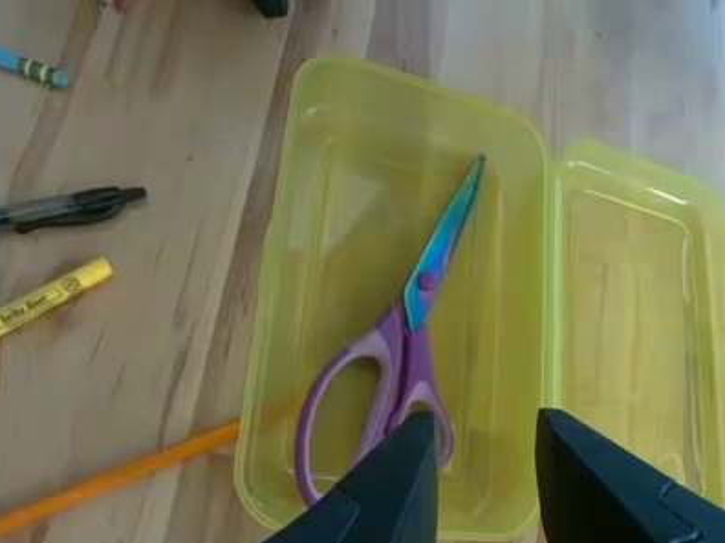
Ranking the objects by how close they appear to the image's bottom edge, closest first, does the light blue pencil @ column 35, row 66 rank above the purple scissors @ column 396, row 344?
no
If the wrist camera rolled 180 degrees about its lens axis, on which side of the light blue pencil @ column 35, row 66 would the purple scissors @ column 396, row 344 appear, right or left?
left
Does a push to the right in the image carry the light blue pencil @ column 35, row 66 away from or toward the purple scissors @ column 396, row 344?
toward
